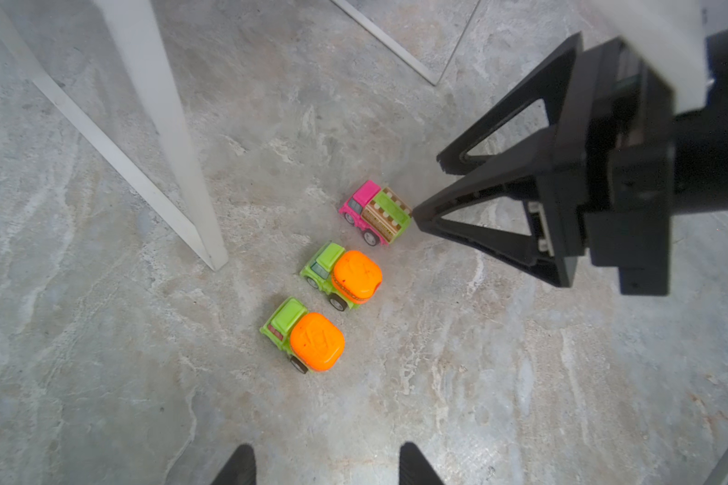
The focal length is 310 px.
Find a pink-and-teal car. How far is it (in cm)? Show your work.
Location: (375, 211)
Endpoints: (355, 192), (398, 235)
Size in pixels = √((398 - 355)² + (235 - 192)²) = 61 px
Actual size ≈ 4.3 cm
Depth = focal length · actual size / size in pixels = 310 · 4.3 / 61 = 21.9 cm
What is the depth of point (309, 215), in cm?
24.2
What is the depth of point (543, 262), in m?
0.147
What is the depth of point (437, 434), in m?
0.202
